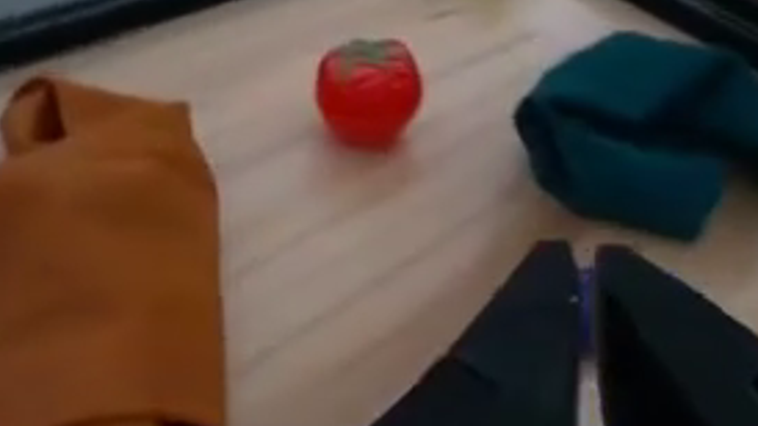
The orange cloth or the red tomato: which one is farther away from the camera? The red tomato.
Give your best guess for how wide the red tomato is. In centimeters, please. Approx. 5.2 cm.
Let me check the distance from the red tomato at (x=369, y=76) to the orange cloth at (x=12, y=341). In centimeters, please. Approx. 19.9 cm.
